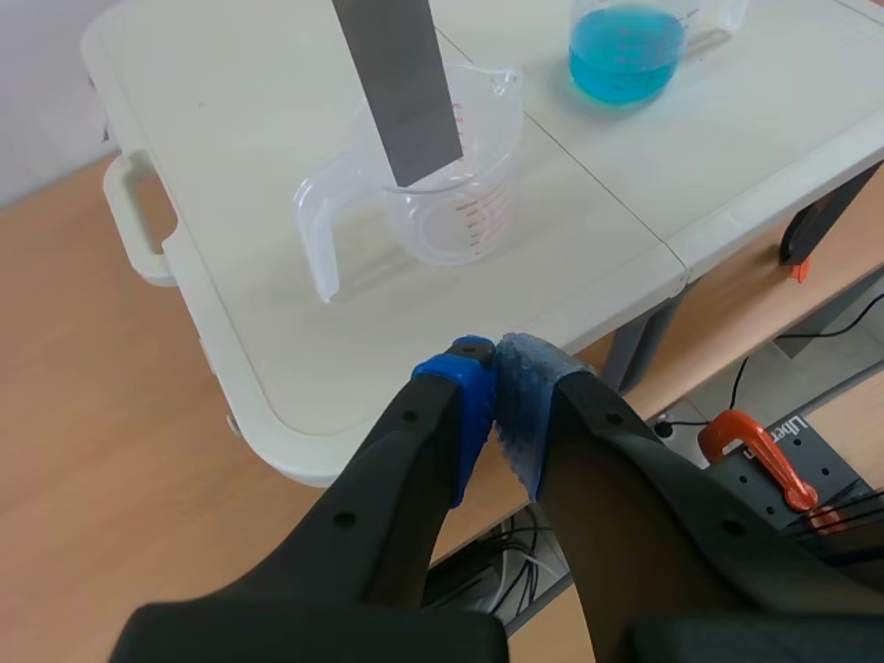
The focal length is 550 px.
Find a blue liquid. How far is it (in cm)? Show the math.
Pixel: (627, 47)
Opposite edges: (569, 55), (680, 55)
Apparent span = 680 - 569 = 111 px
Physical span ≈ 7.3 cm
Depth = focal length * physical span / apparent span = 550 * 7.3 / 111 = 36.2 cm
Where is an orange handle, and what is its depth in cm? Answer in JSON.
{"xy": [732, 424], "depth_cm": 47.2}
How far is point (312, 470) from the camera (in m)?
0.293
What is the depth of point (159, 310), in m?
0.619
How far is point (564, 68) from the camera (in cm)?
41.3
